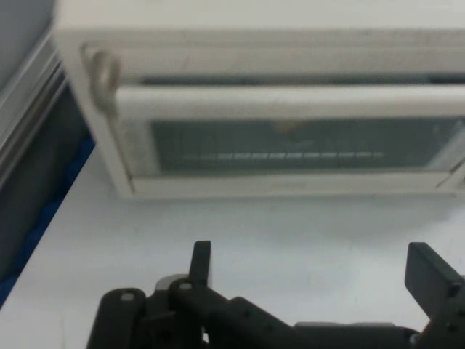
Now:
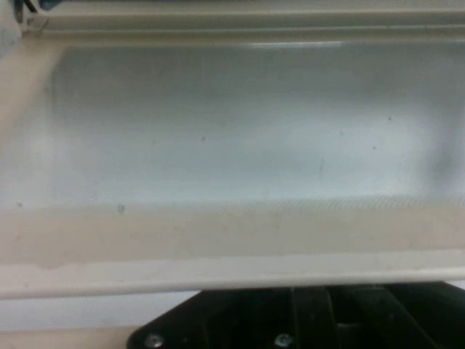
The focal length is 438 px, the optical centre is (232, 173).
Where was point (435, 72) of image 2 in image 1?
[381, 212]
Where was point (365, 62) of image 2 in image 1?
[337, 206]
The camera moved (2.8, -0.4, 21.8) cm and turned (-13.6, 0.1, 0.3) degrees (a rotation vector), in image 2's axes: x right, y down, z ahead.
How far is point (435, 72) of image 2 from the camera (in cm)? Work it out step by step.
Match in image 1: (381, 212)
Lens distortion: small
With the camera's turn undone = (381, 212) rotated by (13.6, -0.1, -0.3) degrees = (381, 107)
Parallax in x = 381 - 435 = -54 px
Pixels from centre = 381 - 232 = 149 px
Depth = (focal length · move right - pixels from centre · move ahead) / parallax = (438 · 2.8 - 149 · 21.8) / (-54) = (1226.4 - 3248.2) / (-54) = -2021.8 / (-54) = 37.4 cm
